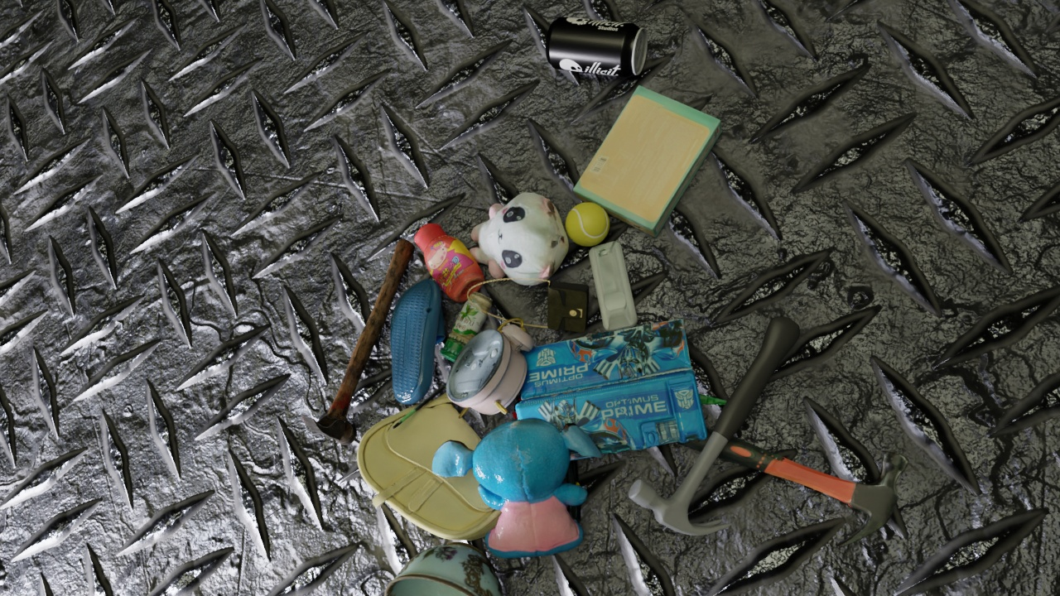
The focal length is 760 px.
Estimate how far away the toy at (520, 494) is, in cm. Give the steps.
Endpoints: (433, 455), (599, 455)
Physical size ≈ 21.4 cm
Size in the image = 599 - 433 = 166 px
Distance = focal length * physical size / size in the image = 760 * 21.4 / 166 = 98.0 cm
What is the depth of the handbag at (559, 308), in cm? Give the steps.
Endpoints: (468, 295), (587, 309)
Physical size ≈ 17.5 cm
Size in the image = sqrt((587 - 468)^2 + (309 - 295)^2) = 120 px
Distance = focal length * physical size / size in the image = 760 * 17.5 / 120 = 110.8 cm
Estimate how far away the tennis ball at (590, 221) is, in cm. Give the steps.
Endpoints: (587, 201), (587, 247)
Physical size ≈ 6.7 cm
Size in the image = 247 - 201 = 46 px
Distance = focal length * physical size / size in the image = 760 * 6.7 / 46 = 110.7 cm
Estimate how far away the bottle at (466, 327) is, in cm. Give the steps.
Endpoints: (486, 294), (446, 360)
Physical size ≈ 11.6 cm
Size in the image = sqrt((486 - 446)^2 + (360 - 294)^2) = 77 px
Distance = focal length * physical size / size in the image = 760 * 11.6 / 77 = 114.5 cm
